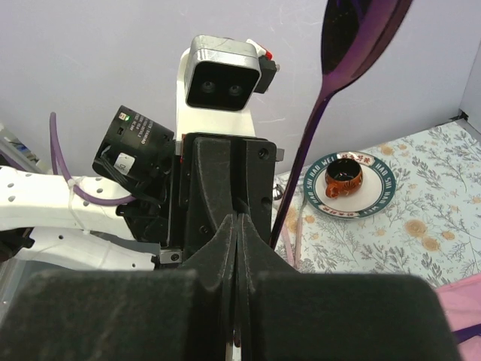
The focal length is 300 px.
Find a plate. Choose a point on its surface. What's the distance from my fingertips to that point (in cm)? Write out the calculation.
Where the fingertips would meet: pixel (238, 221), depth ≈ 14.9 cm
Plate: pixel (374, 195), depth ≈ 64.9 cm
Forward = object depth - fingertip depth = 64.9 - 14.9 = 50.0 cm
Right of the fingertips ≈ 29.7 cm
Down from the fingertips ≈ 0.6 cm
Total distance = √(forward² + right² + down²) = √(50.0² + 29.7² + 0.6²) = 58.2 cm
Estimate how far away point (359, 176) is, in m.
0.630
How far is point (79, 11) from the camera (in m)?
0.481
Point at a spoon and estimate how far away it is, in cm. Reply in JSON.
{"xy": [359, 28], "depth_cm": 8.8}
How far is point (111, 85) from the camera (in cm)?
57.5
